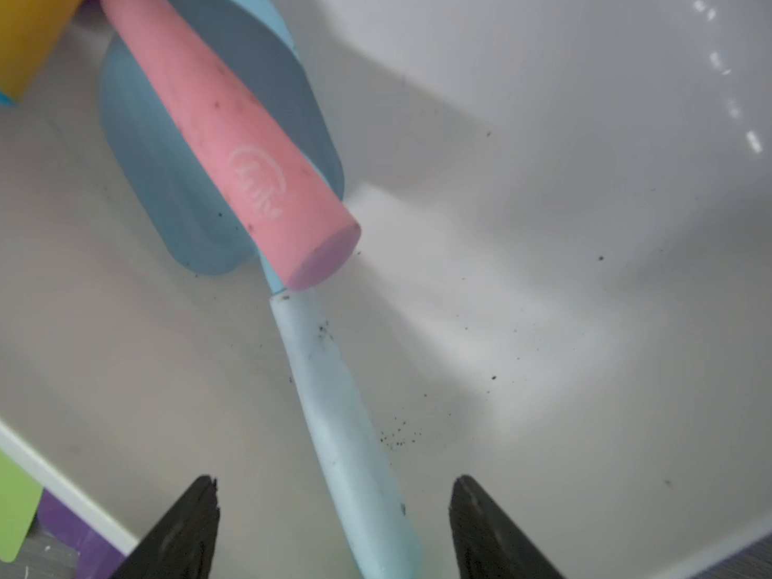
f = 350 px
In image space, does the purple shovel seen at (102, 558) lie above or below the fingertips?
Below.

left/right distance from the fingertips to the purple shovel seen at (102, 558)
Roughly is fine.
12 cm left.

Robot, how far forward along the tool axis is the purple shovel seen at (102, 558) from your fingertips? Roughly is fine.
4 cm.

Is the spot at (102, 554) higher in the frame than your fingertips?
No.

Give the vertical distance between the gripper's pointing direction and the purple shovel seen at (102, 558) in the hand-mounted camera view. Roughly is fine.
10 cm down.

